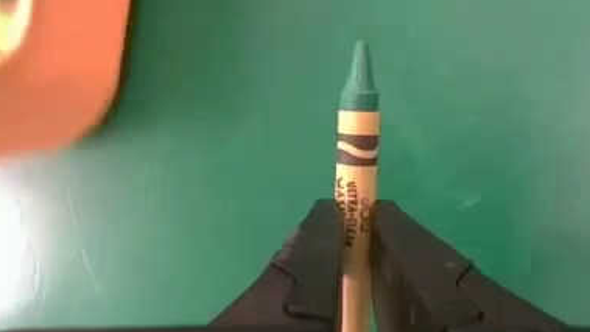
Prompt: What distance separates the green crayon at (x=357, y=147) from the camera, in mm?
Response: About 98 mm.

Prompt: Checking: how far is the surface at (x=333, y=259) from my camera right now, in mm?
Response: Depth: 77 mm.

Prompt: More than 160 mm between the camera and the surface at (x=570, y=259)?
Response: no

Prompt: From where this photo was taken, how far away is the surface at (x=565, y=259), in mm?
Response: Roughly 127 mm.

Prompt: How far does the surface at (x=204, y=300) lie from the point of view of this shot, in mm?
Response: It's 161 mm away.

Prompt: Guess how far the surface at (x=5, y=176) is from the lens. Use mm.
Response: It's 189 mm away.

